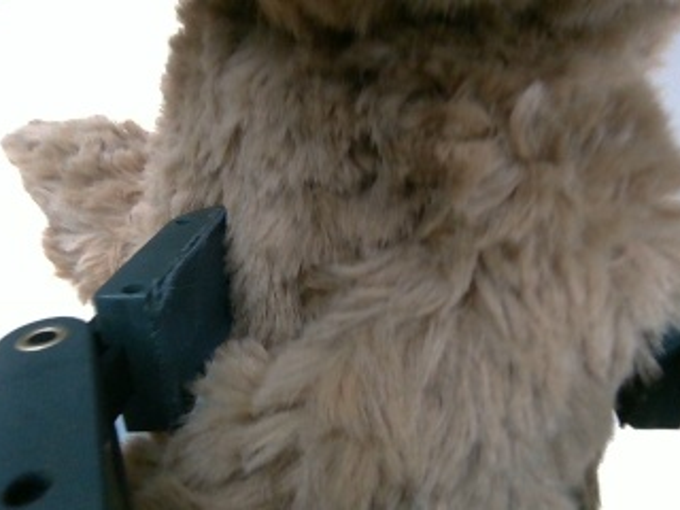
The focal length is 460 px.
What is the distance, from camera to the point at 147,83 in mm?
282

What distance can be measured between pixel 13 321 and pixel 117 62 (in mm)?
179

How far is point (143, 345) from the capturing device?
74 mm

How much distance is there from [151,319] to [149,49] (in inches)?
11.27

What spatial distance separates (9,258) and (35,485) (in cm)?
19.9

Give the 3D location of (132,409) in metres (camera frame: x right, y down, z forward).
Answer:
(-0.035, 0.026, 0.078)

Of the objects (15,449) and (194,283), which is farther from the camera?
(194,283)

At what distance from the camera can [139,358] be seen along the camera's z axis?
7.5 centimetres

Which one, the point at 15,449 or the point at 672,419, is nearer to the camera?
the point at 15,449

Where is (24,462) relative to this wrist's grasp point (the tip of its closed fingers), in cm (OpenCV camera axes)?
(-4.4, 2.8, -5.5)

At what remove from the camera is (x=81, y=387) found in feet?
0.20

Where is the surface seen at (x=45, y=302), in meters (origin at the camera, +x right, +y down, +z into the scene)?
(-0.124, 0.020, 0.199)

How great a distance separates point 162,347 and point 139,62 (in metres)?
0.28

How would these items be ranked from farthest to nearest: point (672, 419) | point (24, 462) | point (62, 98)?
point (62, 98) > point (672, 419) > point (24, 462)

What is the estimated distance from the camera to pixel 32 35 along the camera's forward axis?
12.22 inches

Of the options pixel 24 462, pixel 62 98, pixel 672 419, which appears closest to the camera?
pixel 24 462

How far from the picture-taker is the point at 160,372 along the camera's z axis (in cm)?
7.5

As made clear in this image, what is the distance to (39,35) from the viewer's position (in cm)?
31.0

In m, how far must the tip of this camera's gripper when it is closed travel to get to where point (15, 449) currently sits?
0.08

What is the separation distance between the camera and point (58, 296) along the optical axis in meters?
0.20

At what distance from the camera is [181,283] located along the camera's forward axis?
7.8 cm

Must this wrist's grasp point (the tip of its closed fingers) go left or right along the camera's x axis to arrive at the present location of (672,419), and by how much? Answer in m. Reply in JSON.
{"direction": "right", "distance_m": 0.047}

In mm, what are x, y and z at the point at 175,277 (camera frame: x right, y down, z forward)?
(-27, 4, 76)

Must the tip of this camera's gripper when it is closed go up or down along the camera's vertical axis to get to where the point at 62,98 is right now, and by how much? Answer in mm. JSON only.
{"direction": "up", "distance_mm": 87}

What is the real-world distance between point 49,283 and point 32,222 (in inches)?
1.55
